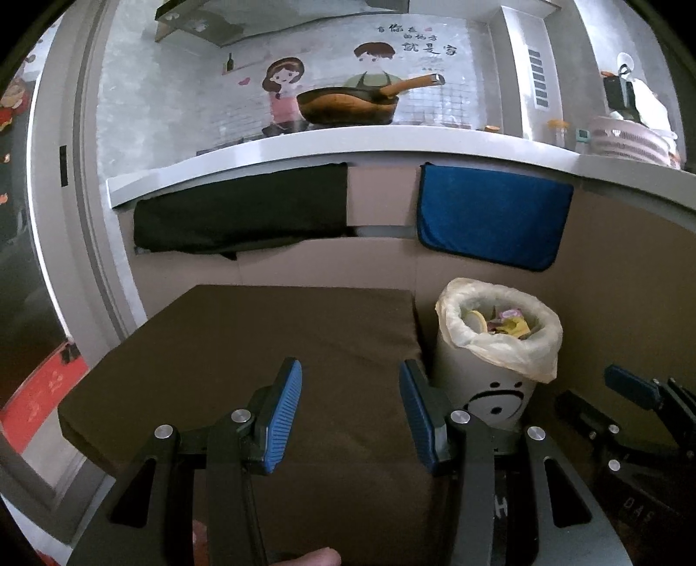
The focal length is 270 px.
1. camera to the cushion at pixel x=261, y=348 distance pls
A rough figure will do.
That's 41 centimetres.
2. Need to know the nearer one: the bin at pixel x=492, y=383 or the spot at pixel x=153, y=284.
Pretty sure it's the bin at pixel x=492, y=383.
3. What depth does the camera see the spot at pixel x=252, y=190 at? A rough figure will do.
Roughly 53 centimetres.
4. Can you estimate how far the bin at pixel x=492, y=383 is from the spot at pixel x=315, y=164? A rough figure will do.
Around 53 centimetres, point to point.
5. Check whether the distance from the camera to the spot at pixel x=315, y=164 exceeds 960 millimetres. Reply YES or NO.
NO
